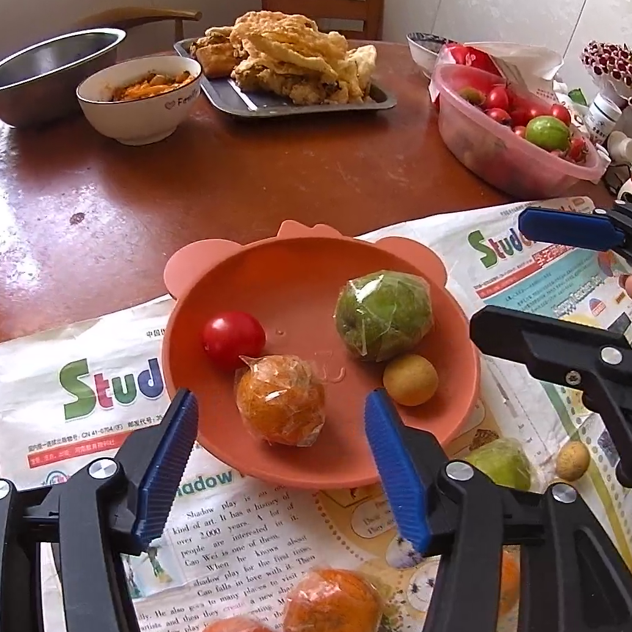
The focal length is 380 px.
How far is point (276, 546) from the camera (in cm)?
14.3
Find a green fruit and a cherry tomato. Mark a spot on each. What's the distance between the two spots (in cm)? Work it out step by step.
Green fruit: at (383, 312), depth ≈ 17.1 cm
Cherry tomato: at (234, 334), depth ≈ 17.3 cm
Gap in the image plane ≈ 7.0 cm
Depth gap = 17.3 − 17.1 = 0.2 cm
Straight-line distance = √(gap in the image plane² + depth gap²) = √(7.0² + 0.2²) = 7.0 cm
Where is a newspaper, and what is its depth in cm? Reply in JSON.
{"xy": [257, 527], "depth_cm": 14.7}
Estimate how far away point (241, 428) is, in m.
0.162
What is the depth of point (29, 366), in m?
0.172
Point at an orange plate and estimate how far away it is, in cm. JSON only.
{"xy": [287, 279], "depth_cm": 21.2}
